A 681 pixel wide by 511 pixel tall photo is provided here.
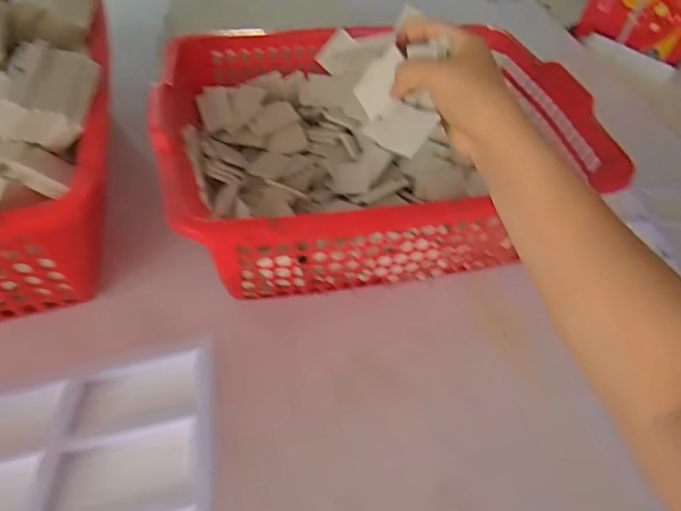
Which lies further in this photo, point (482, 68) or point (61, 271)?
point (61, 271)

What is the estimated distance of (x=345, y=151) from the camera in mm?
646

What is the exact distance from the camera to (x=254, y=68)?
67.5cm

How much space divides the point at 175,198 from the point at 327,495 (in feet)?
1.004

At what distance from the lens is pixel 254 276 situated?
0.522 metres

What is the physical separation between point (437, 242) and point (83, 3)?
1.716 ft

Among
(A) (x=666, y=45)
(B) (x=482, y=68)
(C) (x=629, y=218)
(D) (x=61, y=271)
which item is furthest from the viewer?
(A) (x=666, y=45)

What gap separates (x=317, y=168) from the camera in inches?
25.35

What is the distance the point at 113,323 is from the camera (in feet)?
1.905

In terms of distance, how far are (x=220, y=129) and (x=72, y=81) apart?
0.186 m

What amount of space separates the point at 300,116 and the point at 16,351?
0.430 meters

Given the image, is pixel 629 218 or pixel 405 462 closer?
pixel 405 462

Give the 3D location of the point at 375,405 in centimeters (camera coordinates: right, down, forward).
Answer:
(3.5, 15.3, 50.7)

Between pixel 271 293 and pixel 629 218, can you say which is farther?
pixel 629 218

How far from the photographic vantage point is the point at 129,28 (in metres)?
1.354

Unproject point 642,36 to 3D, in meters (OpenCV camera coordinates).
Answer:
(0.690, -0.500, 1.135)

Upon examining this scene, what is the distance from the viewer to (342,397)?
0.510 meters

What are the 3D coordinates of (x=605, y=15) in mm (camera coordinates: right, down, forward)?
(631, -570, 1183)

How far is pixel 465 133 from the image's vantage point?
1.235 ft

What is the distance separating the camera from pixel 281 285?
1.751 ft

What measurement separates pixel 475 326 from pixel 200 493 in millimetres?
349

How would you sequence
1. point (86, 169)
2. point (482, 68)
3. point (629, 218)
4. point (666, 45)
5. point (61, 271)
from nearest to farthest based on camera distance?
1. point (482, 68)
2. point (86, 169)
3. point (61, 271)
4. point (629, 218)
5. point (666, 45)

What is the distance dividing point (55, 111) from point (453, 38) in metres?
0.365
